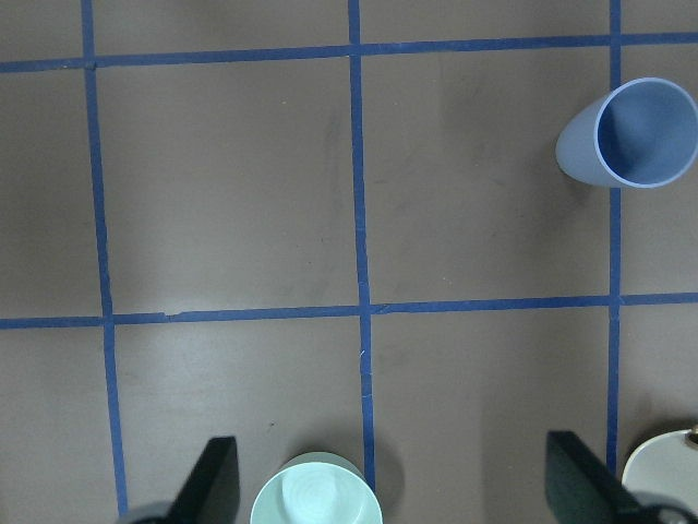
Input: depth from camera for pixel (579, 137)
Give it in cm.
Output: Approximately 39.9 centimetres.
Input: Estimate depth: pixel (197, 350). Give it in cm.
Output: Depth: 48.7 centimetres.
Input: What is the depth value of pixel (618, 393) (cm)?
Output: Looks like 48.8 centimetres.
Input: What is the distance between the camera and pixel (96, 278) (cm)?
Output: I'd estimate 48.0 centimetres.
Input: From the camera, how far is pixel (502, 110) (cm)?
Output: 46.3 centimetres or so.
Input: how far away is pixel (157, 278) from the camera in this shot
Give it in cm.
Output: Roughly 48.0 centimetres.
